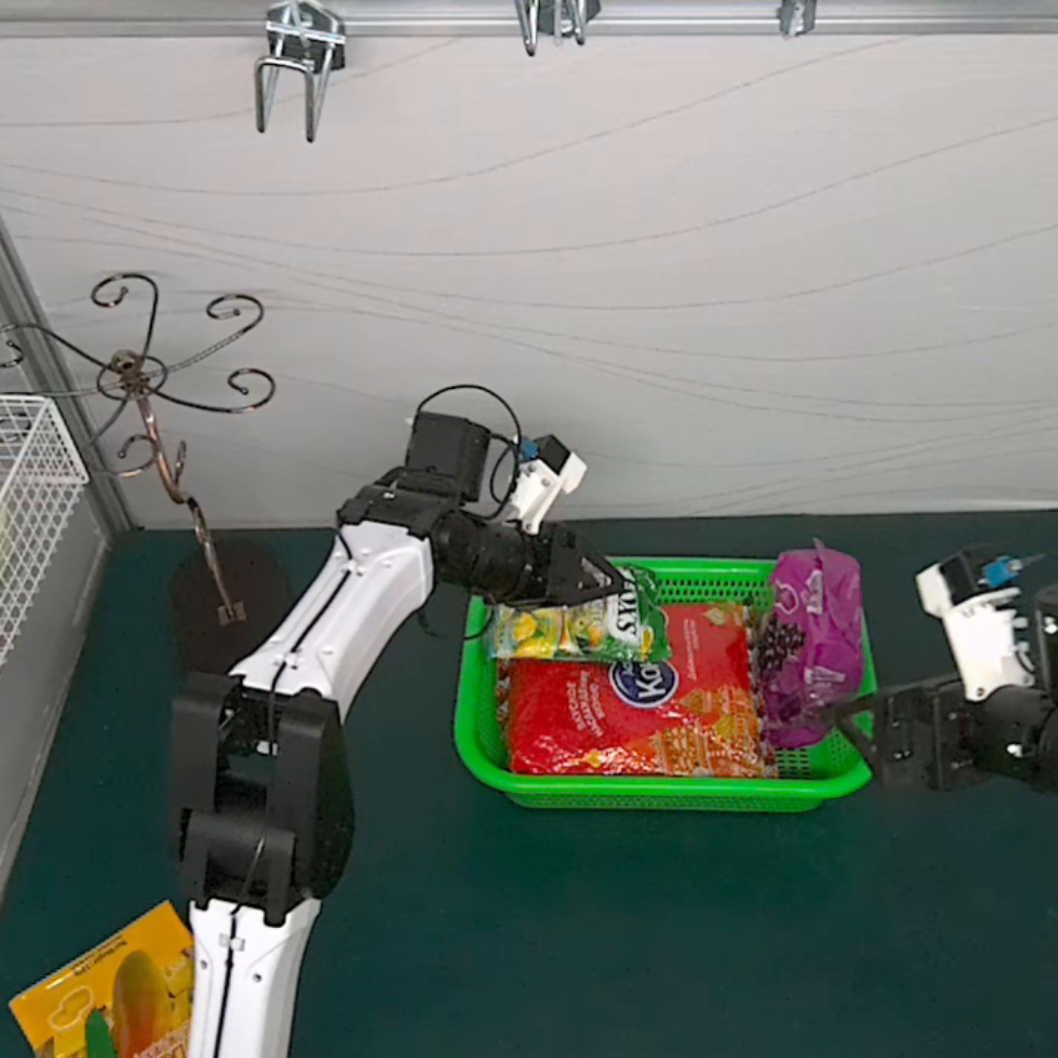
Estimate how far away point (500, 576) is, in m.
0.88
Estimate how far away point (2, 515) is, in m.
0.71
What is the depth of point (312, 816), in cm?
60.2
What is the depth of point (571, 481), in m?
0.94
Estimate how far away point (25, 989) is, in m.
0.83
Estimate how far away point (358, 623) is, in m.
0.68
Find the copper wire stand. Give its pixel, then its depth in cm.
(127, 378), 90.4 cm
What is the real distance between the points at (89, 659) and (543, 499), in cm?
53.8
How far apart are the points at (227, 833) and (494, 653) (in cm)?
39.3
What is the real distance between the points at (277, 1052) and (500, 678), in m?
0.42
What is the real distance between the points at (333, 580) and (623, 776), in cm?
34.3
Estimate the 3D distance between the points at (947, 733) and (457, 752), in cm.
43.2
